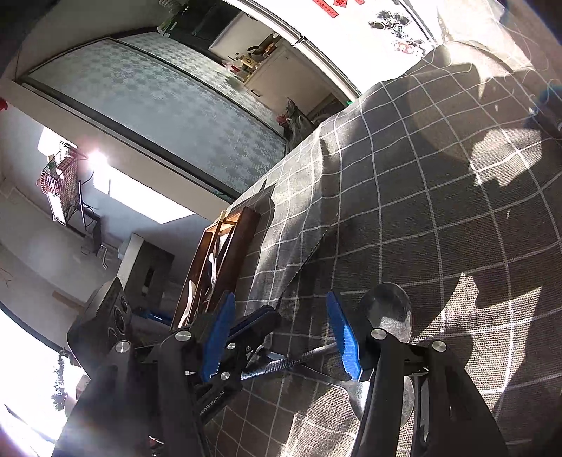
Query: Depth estimate for the spot at (x=427, y=84), please. I need it in mm. No need to be exact. Return JSON.
Result: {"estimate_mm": 144}
Query: Quick one: the spot at (x=261, y=79) or the spot at (x=285, y=324), which is farther out from the camera? Return JSON.
Result: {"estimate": "spot at (x=261, y=79)"}
Query: Estimate the true distance between the spot at (x=410, y=335) and the spot at (x=265, y=104). I need it in mm. No need to be exact. Return JSON.
Result: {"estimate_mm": 2141}
